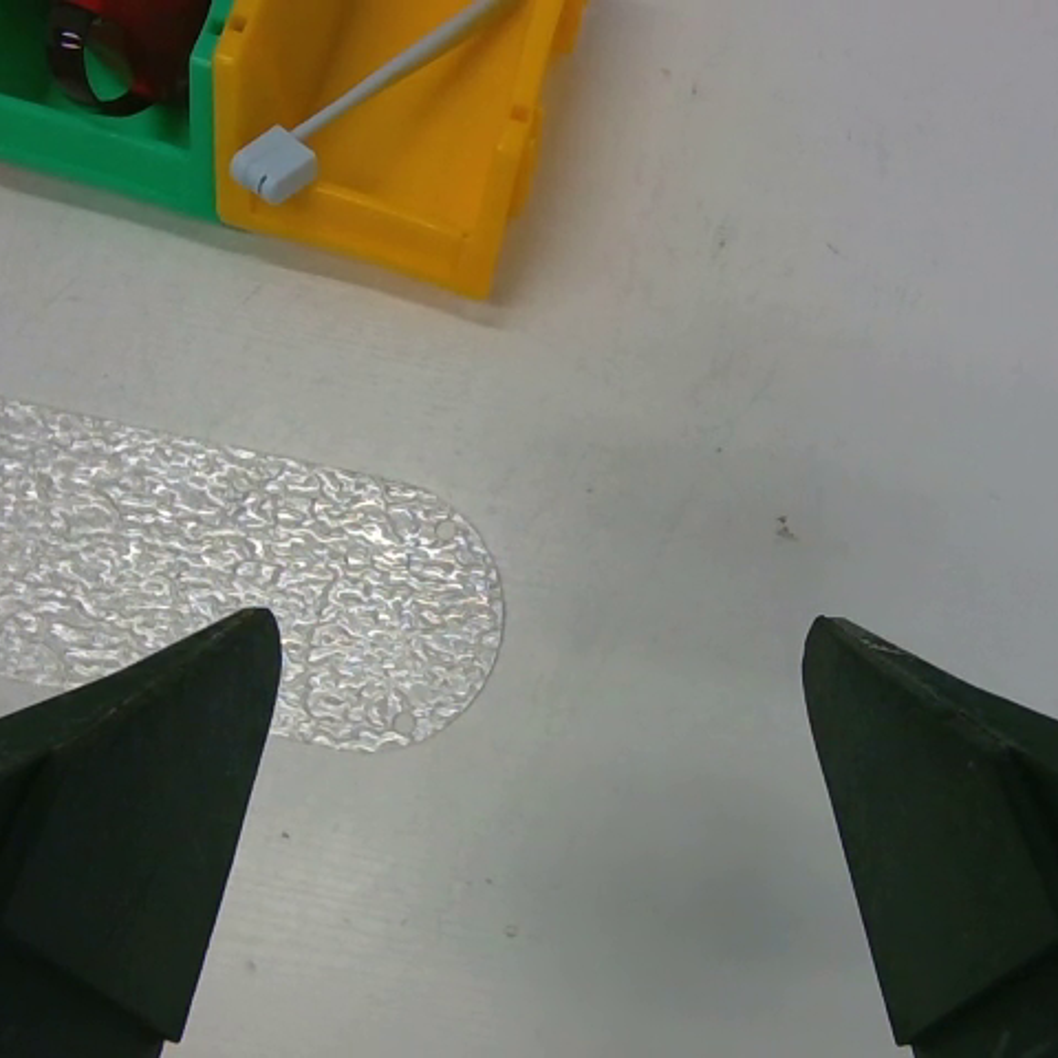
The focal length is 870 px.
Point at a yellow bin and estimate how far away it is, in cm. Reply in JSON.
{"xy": [424, 170], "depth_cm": 40.7}
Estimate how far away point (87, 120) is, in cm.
36.9
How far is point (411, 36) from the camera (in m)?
0.417
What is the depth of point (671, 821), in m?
0.368
